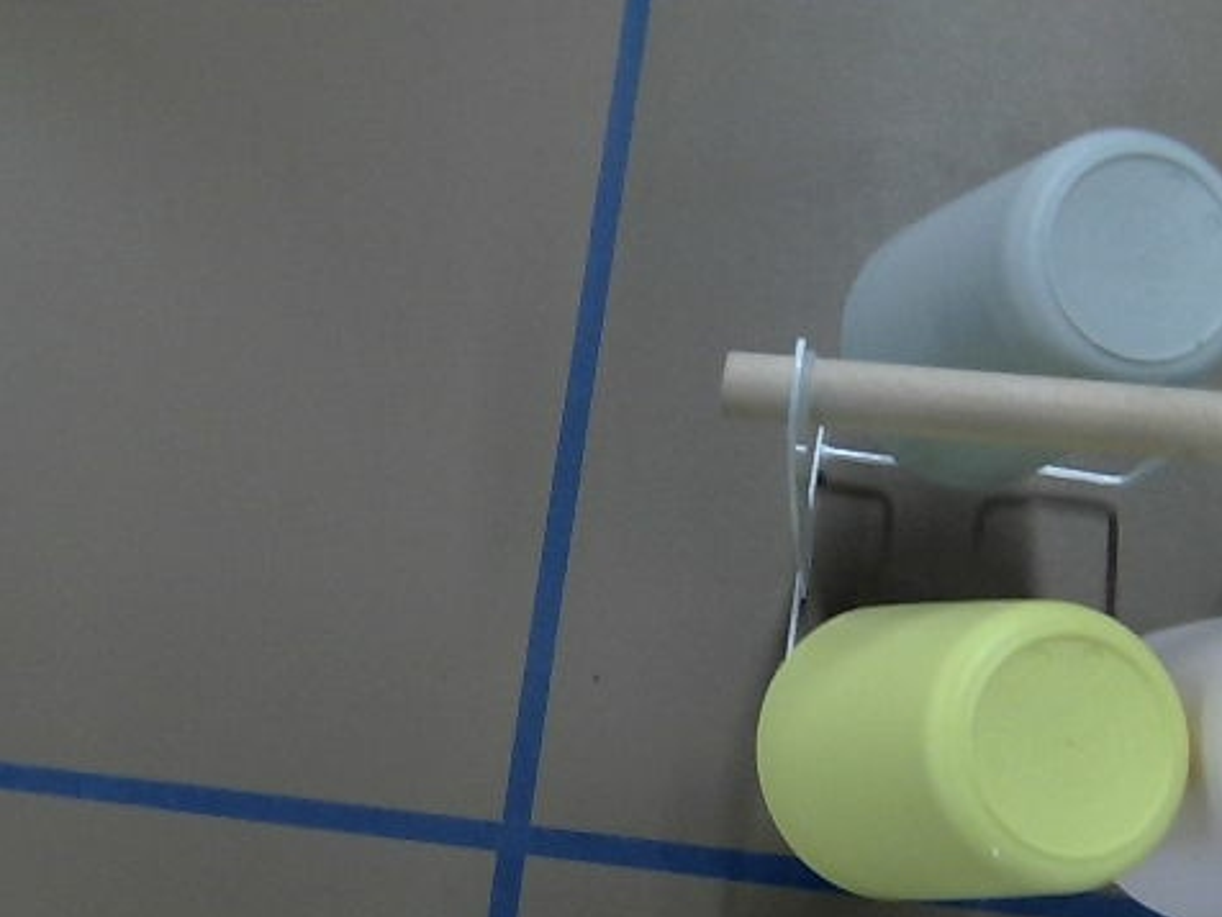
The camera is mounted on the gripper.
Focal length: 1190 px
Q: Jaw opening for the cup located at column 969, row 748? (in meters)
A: 0.060 meters
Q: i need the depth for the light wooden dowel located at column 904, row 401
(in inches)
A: 9.1 inches
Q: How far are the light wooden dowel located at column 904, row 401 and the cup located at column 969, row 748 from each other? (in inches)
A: 2.7 inches
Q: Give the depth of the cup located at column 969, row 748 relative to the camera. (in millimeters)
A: 227 millimeters
